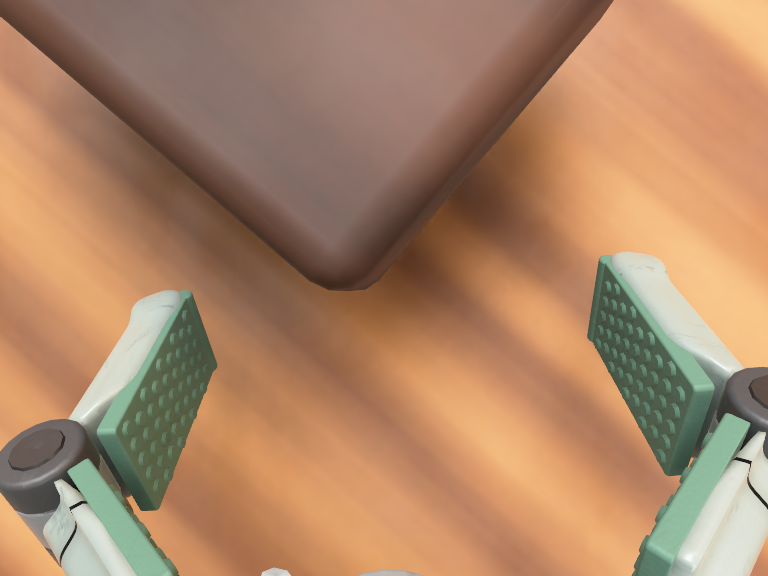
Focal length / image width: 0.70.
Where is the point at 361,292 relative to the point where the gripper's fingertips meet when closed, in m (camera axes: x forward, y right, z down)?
(0.033, -0.010, -0.004)

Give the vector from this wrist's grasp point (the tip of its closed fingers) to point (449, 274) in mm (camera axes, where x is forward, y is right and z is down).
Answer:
(32, 17, -10)

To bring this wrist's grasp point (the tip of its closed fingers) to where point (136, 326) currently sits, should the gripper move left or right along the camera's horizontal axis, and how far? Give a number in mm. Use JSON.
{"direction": "left", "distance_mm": 58}

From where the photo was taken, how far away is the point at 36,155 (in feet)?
0.573

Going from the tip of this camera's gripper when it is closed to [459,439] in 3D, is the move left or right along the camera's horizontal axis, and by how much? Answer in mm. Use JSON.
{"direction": "right", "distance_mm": 20}

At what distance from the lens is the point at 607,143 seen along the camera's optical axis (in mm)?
167

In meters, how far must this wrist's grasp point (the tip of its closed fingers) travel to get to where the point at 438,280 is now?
0.036

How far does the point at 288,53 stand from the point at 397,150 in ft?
0.084

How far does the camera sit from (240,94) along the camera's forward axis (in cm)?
9.5

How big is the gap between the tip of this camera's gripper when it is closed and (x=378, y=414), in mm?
47

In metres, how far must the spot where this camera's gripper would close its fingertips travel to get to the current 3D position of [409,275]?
0.034

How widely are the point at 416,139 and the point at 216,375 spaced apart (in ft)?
0.364

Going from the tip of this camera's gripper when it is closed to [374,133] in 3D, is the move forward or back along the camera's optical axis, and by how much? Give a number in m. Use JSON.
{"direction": "back", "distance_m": 0.043}

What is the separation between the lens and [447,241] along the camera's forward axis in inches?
6.64

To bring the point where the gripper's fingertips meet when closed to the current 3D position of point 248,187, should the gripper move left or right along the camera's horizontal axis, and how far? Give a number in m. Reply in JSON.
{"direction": "left", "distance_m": 0.027}

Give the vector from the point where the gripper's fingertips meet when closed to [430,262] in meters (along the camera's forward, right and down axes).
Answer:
(0.032, 0.011, -0.014)

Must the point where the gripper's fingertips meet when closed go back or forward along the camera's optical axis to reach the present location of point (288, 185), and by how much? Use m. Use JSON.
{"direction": "back", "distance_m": 0.042}

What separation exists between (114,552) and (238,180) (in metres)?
0.060

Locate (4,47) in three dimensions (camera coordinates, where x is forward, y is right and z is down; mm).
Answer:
(175, -122, -78)

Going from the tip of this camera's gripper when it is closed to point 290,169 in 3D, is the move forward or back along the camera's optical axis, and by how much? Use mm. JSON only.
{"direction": "back", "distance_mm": 42}
